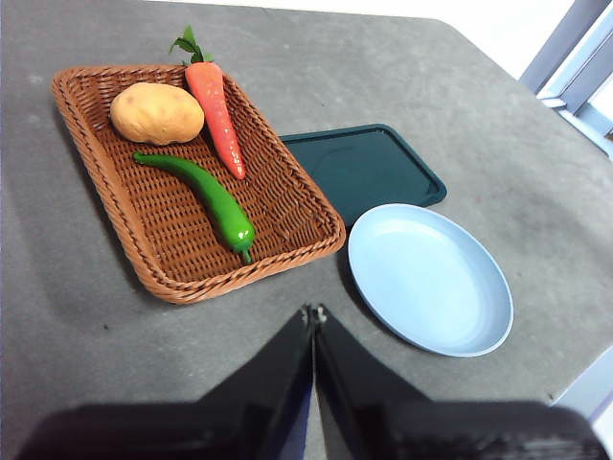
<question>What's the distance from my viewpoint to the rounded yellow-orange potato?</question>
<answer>44.5 centimetres.</answer>
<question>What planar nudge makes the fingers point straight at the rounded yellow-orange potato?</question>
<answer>Left 16.1 centimetres / up 2.9 centimetres.</answer>
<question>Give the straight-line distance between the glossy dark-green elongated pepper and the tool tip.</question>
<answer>34.8 centimetres.</answer>
